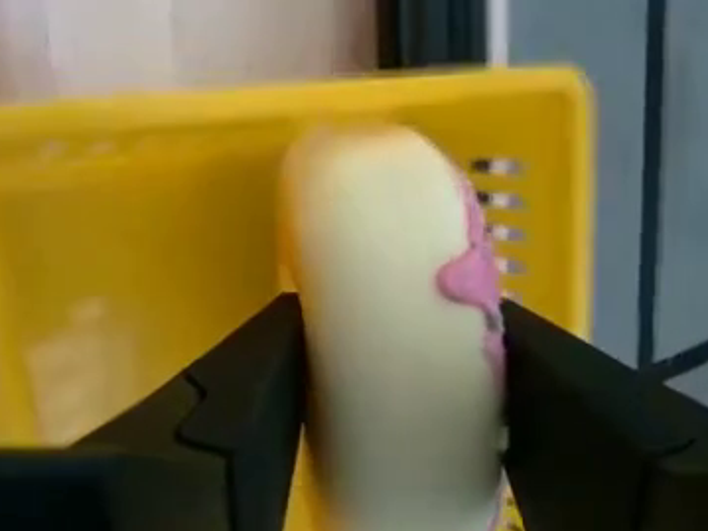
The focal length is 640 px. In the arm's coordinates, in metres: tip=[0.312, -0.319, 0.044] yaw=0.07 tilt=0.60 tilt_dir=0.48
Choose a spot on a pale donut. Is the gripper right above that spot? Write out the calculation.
Pale donut: at (375, 208)
Going straight down, the gripper lands at: (265, 269)
Gap right in the picture ≈ -0.014 m (as if seen from straight overhead; perspective puts the point's pixel right of the landing spot)
Gap up in the picture ≈ 0.022 m
Picture right, in the arm's axes = (cos(yaw), sin(yaw)) = (cos(0.07), sin(0.07)) = (0.998, 0.070)
Picture up, in the arm's axes = (-sin(yaw), cos(yaw)) = (-0.070, 0.998)
Move = gap right × picture right + gap up × picture up = -0.014 × (0.998, 0.070) + 0.022 × (-0.070, 0.998) = (-0.016, 0.021) m
Goal = tip + move = (0.312, -0.319) + (-0.016, 0.021) = (0.296, -0.298) m
Length of the move = √((-0.016)² + 0.021²) = 0.026 m
Lined up (within 0.02 m)? 0.026 ≥ 0.02, so no
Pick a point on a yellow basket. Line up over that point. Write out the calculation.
Yellow basket: at (68, 227)
Going straight down, the gripper lands at: (265, 269)
Gap right in the picture ≈ -0.043 m
Gap up in the picture ≈ 0.013 m
Picture right, in the arm's axes = (cos(yaw), sin(yaw)) = (cos(0.07), sin(0.07)) = (0.998, 0.070)
Picture up, in the arm's axes = (-sin(yaw), cos(yaw)) = (-0.070, 0.998)
Move = gap right × picture right + gap up × picture up = -0.043 × (0.998, 0.070) + 0.013 × (-0.070, 0.998) = (-0.044, 0.010) m
Goal = tip + move = (0.312, -0.319) + (-0.044, 0.010) = (0.268, -0.309) m
Length of the move = √((-0.044)² + 0.010²) = 0.045 m
Lined up before moving (within 0.02 m)? 0.045 ≥ 0.02, so no
